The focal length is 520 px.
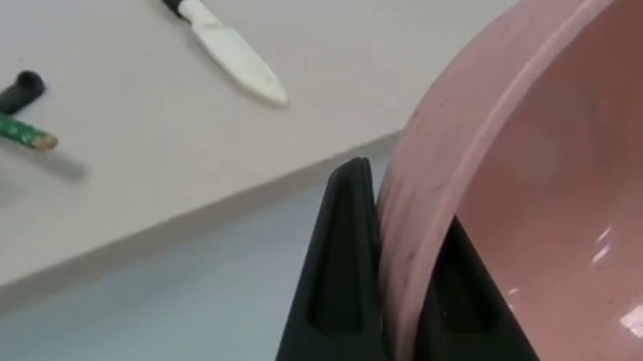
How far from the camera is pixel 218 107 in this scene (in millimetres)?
334

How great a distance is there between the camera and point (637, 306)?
6.19 inches

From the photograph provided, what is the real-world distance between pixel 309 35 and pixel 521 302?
30.2cm

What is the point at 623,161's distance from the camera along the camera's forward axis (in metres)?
0.149

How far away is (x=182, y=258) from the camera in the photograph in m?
0.288

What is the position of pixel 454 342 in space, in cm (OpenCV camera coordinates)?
(1.9, 2.3, 7.1)

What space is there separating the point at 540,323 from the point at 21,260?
223mm

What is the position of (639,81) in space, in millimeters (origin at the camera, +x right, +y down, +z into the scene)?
(83, -26, 135)

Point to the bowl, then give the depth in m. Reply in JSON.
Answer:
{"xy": [635, 220], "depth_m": 0.156}

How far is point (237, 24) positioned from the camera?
1.375 feet

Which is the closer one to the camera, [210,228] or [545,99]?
[545,99]

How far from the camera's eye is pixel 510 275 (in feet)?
0.505

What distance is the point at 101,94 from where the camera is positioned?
0.342m

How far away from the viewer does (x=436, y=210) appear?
0.076 meters

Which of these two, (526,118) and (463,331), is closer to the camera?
(463,331)

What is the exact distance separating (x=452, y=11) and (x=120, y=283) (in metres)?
0.341

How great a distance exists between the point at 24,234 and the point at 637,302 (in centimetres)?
26.0

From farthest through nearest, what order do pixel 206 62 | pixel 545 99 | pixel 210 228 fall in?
pixel 206 62 > pixel 210 228 > pixel 545 99
